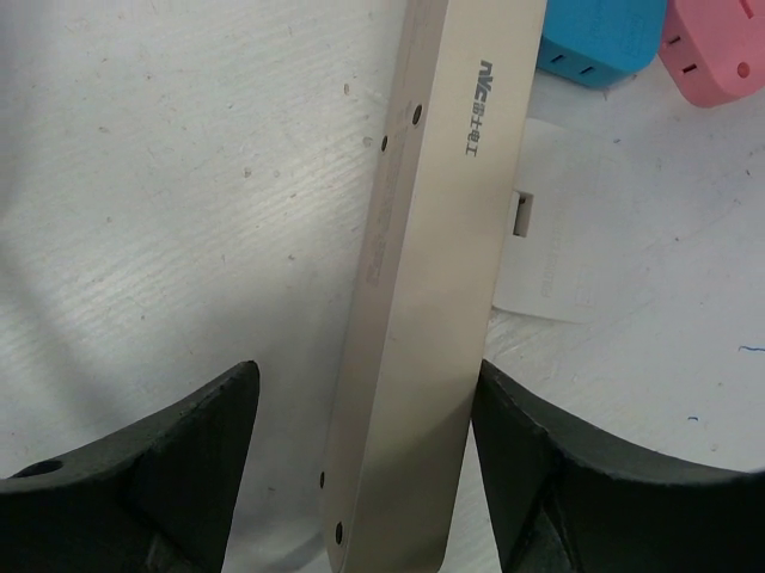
If the robot picked up the beige socket strip at (432, 251), it would carry it to the blue plug at (599, 42) by moving it to the right in the frame.
In this shot, the vertical image direction of the blue plug at (599, 42) with respect to the beige socket strip at (432, 251) is up.
